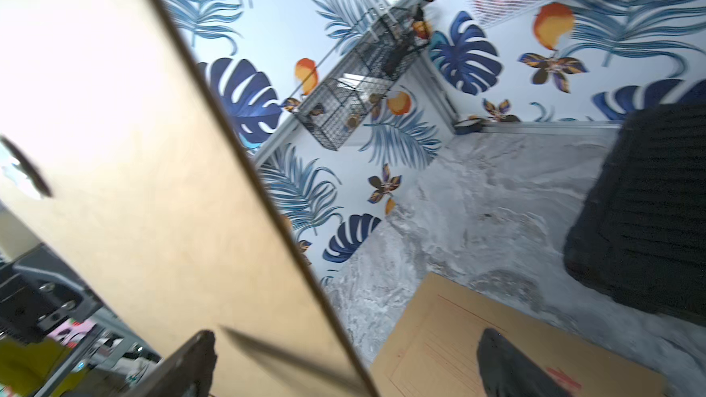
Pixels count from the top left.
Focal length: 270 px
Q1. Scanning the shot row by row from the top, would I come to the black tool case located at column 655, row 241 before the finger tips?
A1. Yep

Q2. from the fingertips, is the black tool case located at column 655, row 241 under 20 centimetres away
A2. Nope

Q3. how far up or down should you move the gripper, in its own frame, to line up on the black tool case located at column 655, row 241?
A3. Down: 9.5 centimetres

